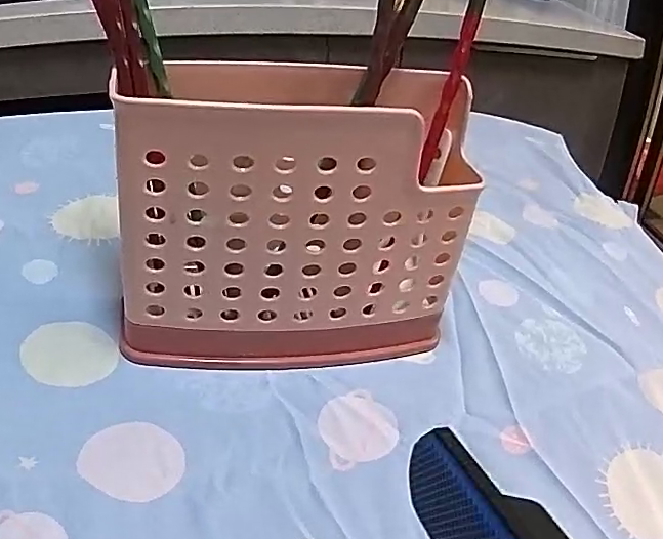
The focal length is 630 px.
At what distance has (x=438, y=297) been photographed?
0.352 metres

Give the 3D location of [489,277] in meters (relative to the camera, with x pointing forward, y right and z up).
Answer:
(0.437, 0.112, -0.006)

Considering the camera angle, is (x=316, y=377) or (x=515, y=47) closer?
(x=316, y=377)

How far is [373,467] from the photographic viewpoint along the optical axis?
11.45 inches

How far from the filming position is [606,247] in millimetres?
503

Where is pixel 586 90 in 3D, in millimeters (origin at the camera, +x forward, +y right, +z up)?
(1078, 492, 315)

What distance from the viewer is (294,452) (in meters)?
0.290

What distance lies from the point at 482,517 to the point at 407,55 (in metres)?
0.907

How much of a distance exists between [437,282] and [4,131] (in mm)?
416

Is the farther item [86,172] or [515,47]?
[515,47]

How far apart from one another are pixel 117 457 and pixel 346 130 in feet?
0.584

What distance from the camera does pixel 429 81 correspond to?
1.093ft

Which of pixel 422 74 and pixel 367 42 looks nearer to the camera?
pixel 422 74

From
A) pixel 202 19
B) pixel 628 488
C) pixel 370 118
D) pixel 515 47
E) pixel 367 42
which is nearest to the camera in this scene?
pixel 370 118

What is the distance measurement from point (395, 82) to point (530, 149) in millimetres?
365

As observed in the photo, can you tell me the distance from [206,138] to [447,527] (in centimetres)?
19.7

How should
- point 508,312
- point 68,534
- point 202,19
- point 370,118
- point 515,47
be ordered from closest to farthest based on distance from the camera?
point 68,534, point 370,118, point 508,312, point 202,19, point 515,47

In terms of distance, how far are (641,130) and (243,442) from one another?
1142 millimetres

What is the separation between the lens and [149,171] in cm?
26.3

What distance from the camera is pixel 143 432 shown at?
0.924 feet

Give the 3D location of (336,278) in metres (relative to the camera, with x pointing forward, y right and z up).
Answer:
(0.315, 0.003, -0.004)

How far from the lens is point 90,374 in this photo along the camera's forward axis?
305mm

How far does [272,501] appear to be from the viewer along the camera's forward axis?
0.265m
